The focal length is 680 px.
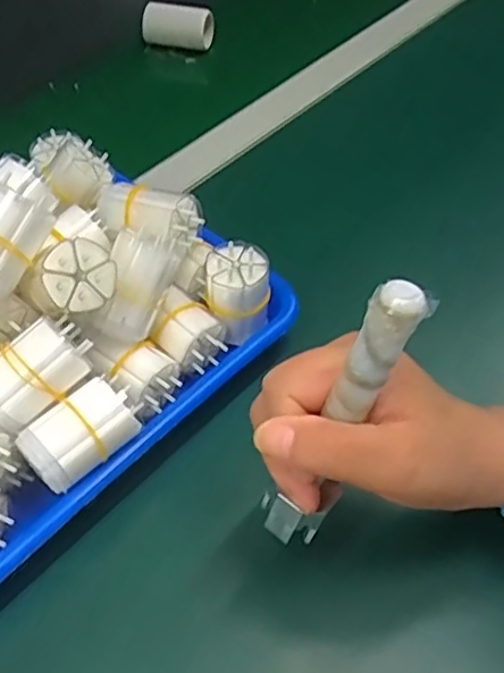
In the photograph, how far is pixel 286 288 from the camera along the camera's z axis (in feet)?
1.45

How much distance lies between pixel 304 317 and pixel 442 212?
0.35 m

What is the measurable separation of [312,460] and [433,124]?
2.501ft

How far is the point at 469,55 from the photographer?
2.655 feet

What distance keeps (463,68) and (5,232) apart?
2.216 ft

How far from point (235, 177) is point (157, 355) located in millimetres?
653

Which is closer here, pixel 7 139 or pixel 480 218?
pixel 480 218

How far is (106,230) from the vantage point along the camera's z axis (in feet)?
1.38

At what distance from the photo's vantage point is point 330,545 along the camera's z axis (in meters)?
0.38

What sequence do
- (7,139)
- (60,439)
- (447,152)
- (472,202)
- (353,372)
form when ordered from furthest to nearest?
(7,139)
(472,202)
(447,152)
(60,439)
(353,372)

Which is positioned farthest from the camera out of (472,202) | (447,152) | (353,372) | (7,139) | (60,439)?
(7,139)

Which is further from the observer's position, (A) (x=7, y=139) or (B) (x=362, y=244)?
(A) (x=7, y=139)

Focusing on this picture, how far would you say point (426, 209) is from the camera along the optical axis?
1092mm

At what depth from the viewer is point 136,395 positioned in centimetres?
38.1

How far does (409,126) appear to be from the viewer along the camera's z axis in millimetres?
913

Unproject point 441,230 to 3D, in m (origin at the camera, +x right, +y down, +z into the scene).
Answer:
(0.320, -0.178, 1.162)

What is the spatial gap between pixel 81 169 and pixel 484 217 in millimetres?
865

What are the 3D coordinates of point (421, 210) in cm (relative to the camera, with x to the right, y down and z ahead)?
(26.9, -19.9, 109.0)

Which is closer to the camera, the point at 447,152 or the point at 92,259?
the point at 92,259

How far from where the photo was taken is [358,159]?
0.96 m

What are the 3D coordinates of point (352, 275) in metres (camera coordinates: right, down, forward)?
(0.181, -0.110, 1.231)

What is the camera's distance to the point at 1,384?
0.34m

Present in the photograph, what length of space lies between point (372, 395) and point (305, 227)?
2.917ft
